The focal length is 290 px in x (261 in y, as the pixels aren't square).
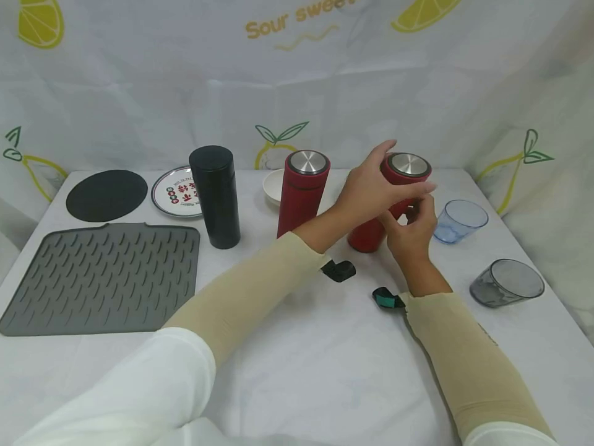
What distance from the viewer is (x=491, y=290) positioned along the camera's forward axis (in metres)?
0.52

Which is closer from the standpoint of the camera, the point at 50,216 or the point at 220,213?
the point at 220,213

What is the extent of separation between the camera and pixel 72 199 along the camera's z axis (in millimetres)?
592

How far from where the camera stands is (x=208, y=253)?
550mm

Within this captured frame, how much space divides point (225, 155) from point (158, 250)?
272 millimetres

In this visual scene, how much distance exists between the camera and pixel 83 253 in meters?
0.51

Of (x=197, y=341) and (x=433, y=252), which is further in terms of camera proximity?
(x=433, y=252)

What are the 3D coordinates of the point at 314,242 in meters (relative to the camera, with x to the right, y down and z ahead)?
(0.022, 0.030, 0.397)

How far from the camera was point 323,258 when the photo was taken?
16.23 inches

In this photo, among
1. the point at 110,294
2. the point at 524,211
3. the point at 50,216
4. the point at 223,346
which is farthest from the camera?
the point at 524,211

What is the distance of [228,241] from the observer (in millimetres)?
553

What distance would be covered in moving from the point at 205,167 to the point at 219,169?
0.067 ft

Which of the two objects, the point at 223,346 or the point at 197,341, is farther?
the point at 223,346

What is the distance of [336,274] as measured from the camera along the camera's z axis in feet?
1.36

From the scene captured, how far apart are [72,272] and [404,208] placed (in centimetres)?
60.7

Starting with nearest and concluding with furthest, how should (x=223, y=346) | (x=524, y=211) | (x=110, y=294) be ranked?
(x=223, y=346) → (x=110, y=294) → (x=524, y=211)

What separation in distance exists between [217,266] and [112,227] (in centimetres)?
24.9

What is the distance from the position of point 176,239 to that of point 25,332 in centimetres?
29.4

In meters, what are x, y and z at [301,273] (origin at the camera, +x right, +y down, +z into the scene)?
(0.005, 0.076, 0.394)

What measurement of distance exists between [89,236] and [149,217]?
0.12 metres

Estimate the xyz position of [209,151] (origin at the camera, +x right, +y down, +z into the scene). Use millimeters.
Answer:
(-126, -115, 403)

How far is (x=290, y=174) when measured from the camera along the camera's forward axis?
1.403ft

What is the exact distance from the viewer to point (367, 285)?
538 mm
